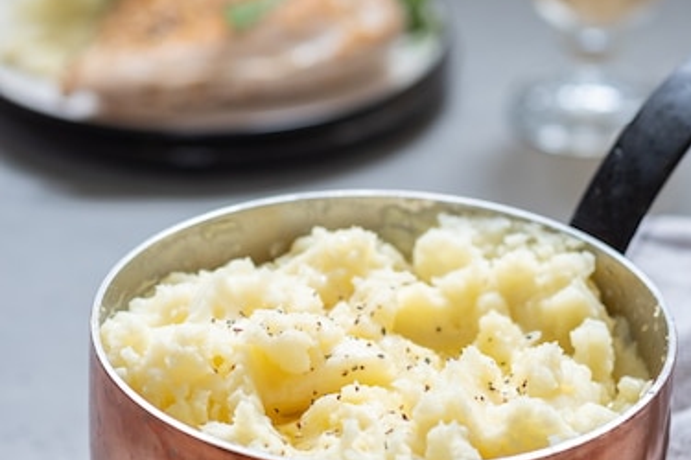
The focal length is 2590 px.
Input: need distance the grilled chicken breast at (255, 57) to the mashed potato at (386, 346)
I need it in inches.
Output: 14.3 inches
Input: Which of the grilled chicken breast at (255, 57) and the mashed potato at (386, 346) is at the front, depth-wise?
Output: the mashed potato
